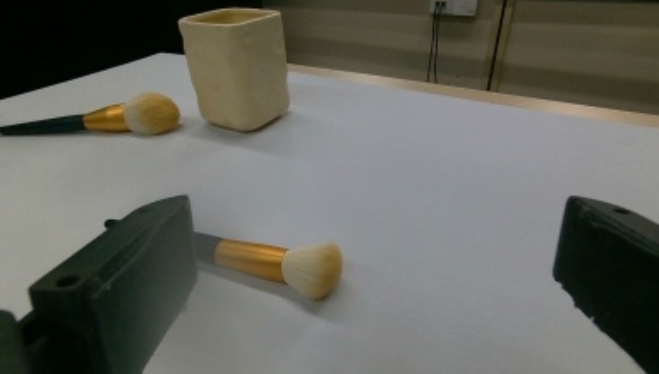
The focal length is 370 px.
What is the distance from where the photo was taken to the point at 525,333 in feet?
0.603

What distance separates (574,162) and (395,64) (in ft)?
4.386

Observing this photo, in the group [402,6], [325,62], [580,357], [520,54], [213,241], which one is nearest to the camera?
[580,357]

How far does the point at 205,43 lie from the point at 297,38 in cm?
147.8

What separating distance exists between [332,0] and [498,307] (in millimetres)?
1596

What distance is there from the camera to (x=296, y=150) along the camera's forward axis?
35.5 centimetres

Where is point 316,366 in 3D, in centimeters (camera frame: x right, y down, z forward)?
(-0.6, 8.4, 17.6)

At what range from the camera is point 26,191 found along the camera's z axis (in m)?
0.317

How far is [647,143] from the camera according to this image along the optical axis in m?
0.337

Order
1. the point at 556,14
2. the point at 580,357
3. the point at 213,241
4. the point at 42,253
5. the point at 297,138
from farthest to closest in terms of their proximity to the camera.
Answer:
the point at 556,14
the point at 297,138
the point at 42,253
the point at 213,241
the point at 580,357

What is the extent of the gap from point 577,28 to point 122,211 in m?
1.451

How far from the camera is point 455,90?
0.536 m

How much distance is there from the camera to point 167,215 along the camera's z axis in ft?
0.253

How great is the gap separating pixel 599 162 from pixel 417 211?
0.591 feet

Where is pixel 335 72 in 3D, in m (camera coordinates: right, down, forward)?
(0.011, -0.192, 0.623)

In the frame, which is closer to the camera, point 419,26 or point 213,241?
point 213,241

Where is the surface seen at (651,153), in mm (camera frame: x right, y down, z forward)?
(288, -30, 322)

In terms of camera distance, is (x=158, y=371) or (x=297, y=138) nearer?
(x=158, y=371)

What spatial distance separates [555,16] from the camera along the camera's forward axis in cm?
121.6

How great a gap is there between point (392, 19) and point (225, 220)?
4.654ft

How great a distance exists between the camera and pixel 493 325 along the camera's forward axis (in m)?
0.189

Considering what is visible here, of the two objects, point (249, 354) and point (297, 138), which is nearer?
point (249, 354)

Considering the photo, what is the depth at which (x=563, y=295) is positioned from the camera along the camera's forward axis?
0.660 feet
